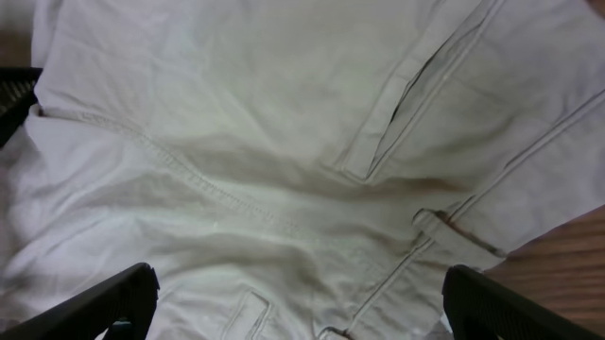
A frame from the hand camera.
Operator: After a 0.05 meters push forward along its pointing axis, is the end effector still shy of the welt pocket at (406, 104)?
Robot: Yes
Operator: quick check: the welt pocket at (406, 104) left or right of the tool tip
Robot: Right
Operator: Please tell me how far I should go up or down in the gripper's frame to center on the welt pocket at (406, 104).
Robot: Up: 0.030 meters
